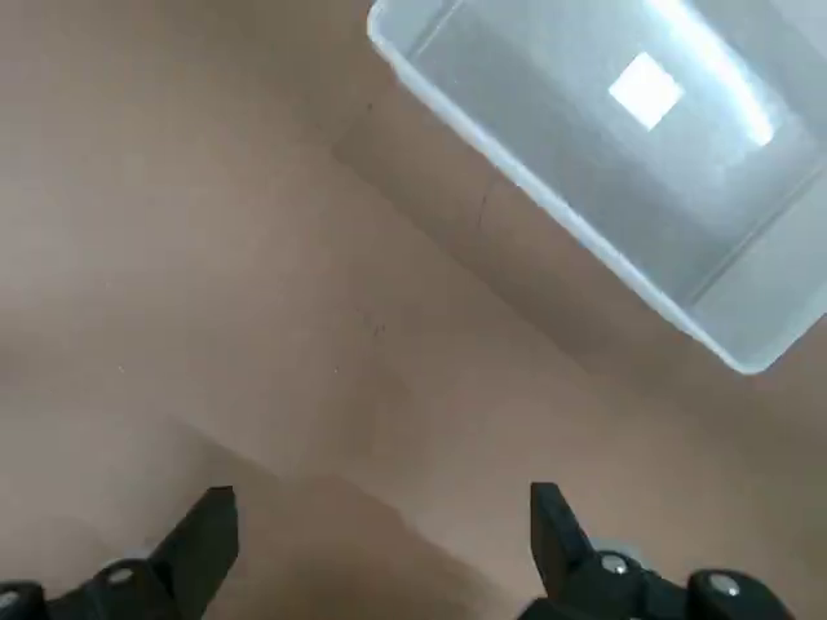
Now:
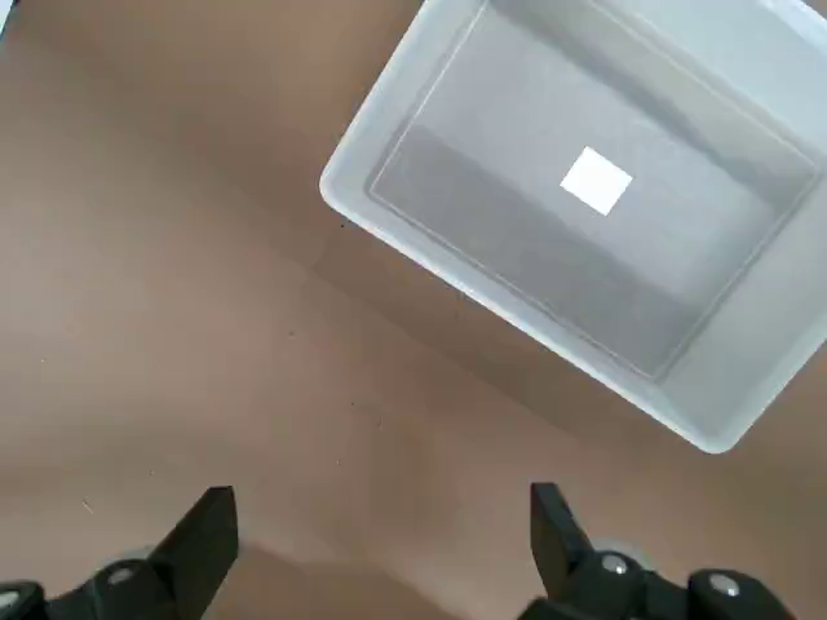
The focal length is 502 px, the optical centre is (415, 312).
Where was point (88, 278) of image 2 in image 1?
[78, 130]
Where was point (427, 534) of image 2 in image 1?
[417, 458]
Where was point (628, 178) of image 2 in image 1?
[680, 92]
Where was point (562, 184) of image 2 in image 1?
[611, 89]
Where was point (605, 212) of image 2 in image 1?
[650, 127]
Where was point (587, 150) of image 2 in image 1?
[641, 55]
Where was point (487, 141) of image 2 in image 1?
[539, 32]
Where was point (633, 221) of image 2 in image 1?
[678, 140]
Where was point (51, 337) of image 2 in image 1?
[26, 194]
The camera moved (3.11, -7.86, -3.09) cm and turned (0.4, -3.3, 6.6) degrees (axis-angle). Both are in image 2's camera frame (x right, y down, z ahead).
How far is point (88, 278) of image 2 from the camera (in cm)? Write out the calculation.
Same point in image 1: (78, 130)
Lens distortion: small
Without the rotation = (78, 130) rotated by (-0.4, 3.3, -6.6) degrees = (102, 177)
Parallax in y = 177 − 278 = -101 px
Pixels from centre = 177 − 312 = -135 px
Depth = (focal length × move down − pixels from centre × move ahead) / parallax = (502 × (-7.86) − (-135) × (-3.09)) / (-101) = (-3945.72 − 417.15) / (-101) = -4362.87 / (-101) = 43.2 cm
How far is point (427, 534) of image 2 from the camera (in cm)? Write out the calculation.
Same point in image 1: (417, 458)
Lens distortion: small
Without the rotation = (417, 458) rotated by (-0.4, 3.3, -6.6) degrees = (463, 459)
Parallax in y = 459 − 534 = -75 px
Pixels from centre = 459 − 312 = 147 px
Depth = (focal length × move down − pixels from centre × move ahead) / parallax = (502 × (-7.86) − 147 × (-3.09)) / (-75) = (-3945.72 − (-454.23)) / (-75) = -3491.49 / (-75) = 46.6 cm
